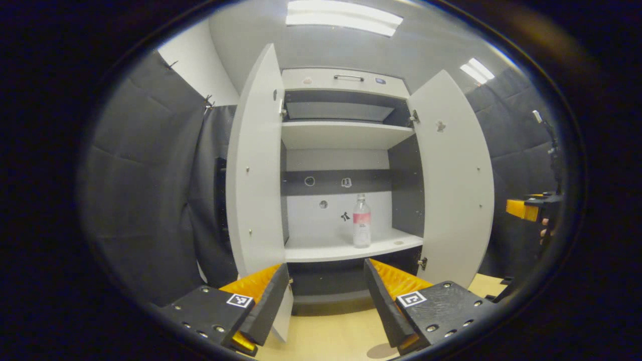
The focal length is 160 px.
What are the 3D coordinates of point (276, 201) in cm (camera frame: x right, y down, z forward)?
(-11.0, 5.2, 38.0)

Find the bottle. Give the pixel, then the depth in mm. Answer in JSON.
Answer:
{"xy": [361, 221], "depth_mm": 493}

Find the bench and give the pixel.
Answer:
(331, 333)

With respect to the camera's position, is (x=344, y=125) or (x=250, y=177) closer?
(x=250, y=177)

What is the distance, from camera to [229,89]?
1775mm

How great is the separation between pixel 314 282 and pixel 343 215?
14.35 inches

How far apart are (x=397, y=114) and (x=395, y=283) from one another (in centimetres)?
72.5

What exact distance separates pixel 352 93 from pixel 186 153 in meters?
1.049

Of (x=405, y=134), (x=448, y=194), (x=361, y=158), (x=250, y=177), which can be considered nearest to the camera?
(x=250, y=177)

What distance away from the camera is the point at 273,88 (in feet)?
1.079

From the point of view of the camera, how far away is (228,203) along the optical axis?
0.167 metres

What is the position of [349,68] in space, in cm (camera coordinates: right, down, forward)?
(12.1, -55.4, 50.9)

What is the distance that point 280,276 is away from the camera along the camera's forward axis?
0.127 m

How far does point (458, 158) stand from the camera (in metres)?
0.311

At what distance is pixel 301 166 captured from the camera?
72.4 centimetres

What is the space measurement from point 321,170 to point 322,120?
296 mm

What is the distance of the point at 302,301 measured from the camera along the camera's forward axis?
0.394 m

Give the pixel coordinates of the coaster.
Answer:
[381, 351]

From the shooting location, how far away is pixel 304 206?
0.711 meters
